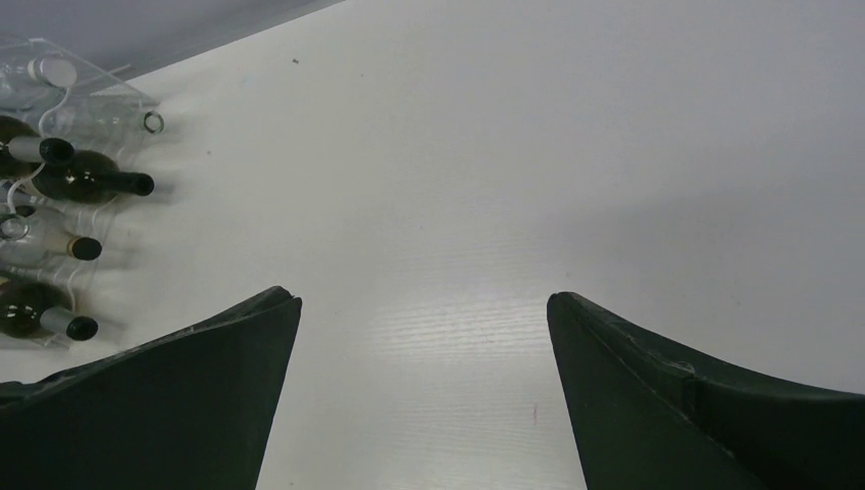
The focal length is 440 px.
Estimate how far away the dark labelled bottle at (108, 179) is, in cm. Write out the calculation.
Actual span ≈ 13.6 cm
Opposite edges: (42, 171), (153, 185)
Span in the image = sqrt((153 - 42)^2 + (185 - 171)^2) = 112 px
Distance = focal length * actual span / span in the image = 440 * 13.6 / 112 = 53.4 cm
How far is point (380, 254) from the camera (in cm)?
43.9
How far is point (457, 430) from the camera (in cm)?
36.6
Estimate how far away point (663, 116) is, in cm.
36.9
